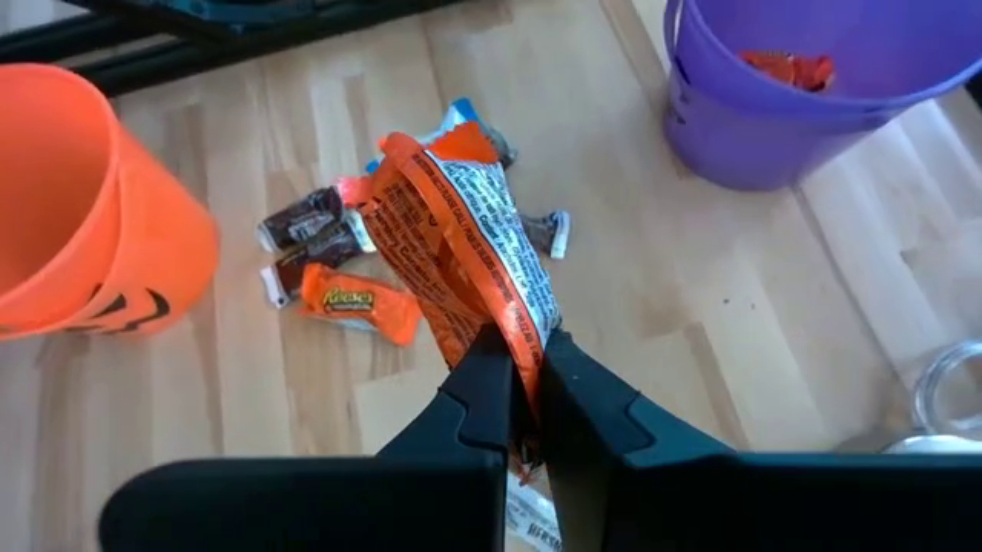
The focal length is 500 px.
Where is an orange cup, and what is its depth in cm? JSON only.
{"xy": [108, 229], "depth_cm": 24.2}
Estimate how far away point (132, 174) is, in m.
0.254
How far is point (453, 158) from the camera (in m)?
0.120
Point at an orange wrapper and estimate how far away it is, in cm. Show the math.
Location: (349, 299)
Edge pixels: (302, 284), (417, 322)
Size in the image = sqrt((417 - 302)^2 + (322 - 284)^2) = 121 px
True size: about 7.8 cm
Distance = focal length * true size / size in the image = 500 * 7.8 / 121 = 32.2 cm
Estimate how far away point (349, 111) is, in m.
0.381
